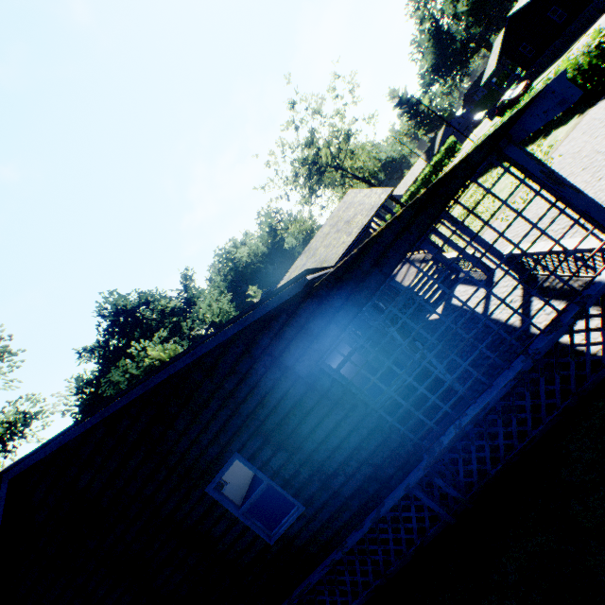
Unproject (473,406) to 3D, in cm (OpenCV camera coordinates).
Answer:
(273, 166, 484)

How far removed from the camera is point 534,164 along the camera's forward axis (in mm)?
4258

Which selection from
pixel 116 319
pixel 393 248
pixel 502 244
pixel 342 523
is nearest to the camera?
pixel 393 248

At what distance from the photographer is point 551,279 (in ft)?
23.6

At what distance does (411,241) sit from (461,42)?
105276 millimetres

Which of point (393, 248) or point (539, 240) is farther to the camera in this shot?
point (539, 240)

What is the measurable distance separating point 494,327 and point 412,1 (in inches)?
4132

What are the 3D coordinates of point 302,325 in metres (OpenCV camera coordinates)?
(0.01, 0.34, 4.48)

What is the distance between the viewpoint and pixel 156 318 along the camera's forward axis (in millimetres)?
47562

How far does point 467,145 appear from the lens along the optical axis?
2109 inches

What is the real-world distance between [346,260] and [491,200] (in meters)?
16.1

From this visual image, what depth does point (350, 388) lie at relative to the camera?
16.7ft

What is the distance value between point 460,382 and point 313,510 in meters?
4.67

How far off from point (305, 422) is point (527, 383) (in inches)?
141

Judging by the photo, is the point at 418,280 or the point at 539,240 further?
the point at 418,280

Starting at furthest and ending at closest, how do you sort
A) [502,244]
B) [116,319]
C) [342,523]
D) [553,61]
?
[116,319], [553,61], [502,244], [342,523]

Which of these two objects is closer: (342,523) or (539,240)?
(342,523)

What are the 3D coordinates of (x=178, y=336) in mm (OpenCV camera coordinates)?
(-18582, 5016, 45219)

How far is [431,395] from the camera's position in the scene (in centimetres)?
492

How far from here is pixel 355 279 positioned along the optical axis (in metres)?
4.29

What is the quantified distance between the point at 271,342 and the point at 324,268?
418 centimetres

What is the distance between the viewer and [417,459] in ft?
16.4

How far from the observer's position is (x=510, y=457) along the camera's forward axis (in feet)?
15.9
